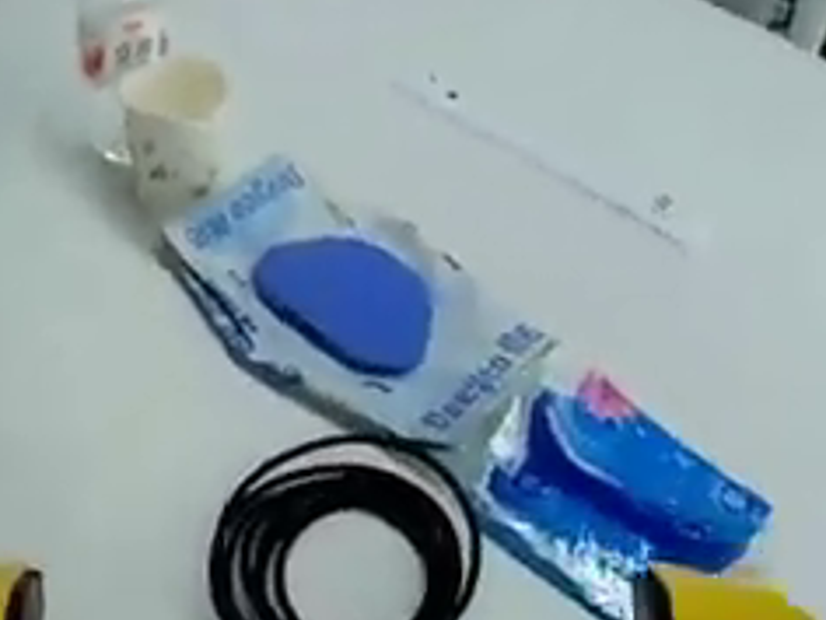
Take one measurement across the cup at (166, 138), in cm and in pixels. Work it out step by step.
Physical span ~ 5.7 cm
Opposite edges: (127, 138), (222, 138)
Span in the image = 222 - 127 = 95 px
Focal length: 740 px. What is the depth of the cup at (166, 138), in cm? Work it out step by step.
Depth = focal length * physical span / span in the image = 740 * 5.7 / 95 = 44.4 cm
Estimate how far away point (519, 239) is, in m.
0.474
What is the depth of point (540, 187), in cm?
52.2
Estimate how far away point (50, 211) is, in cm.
45.9
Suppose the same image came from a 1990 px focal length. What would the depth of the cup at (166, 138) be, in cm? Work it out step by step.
Depth = focal length * physical span / span in the image = 1990 * 5.7 / 95 = 119.4 cm
